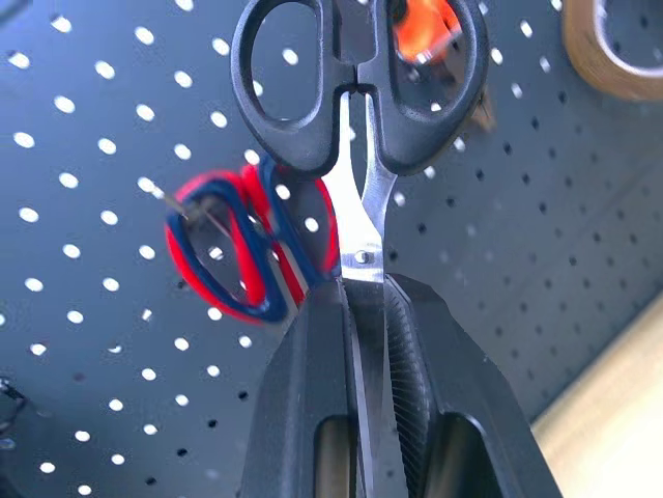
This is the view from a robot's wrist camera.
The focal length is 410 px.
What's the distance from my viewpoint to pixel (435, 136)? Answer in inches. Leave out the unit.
4

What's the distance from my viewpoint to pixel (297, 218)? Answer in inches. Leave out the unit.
8

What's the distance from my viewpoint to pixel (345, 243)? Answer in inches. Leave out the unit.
4

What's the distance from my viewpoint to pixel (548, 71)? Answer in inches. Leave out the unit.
9

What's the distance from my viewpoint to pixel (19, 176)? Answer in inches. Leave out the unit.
7

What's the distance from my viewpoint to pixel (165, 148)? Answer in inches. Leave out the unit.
8

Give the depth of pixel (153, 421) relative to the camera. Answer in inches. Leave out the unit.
9

